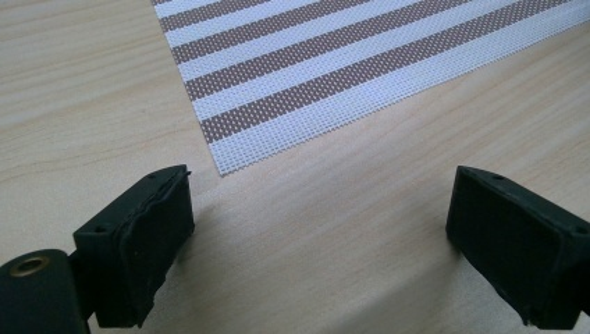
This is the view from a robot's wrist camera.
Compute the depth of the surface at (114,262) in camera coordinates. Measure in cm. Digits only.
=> 6.0
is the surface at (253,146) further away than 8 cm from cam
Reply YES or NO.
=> YES.
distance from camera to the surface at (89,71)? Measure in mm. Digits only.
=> 134
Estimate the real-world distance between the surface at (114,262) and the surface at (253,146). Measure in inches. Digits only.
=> 2.6
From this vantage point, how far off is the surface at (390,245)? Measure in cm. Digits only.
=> 10.1
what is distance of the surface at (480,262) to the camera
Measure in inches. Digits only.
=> 3.0
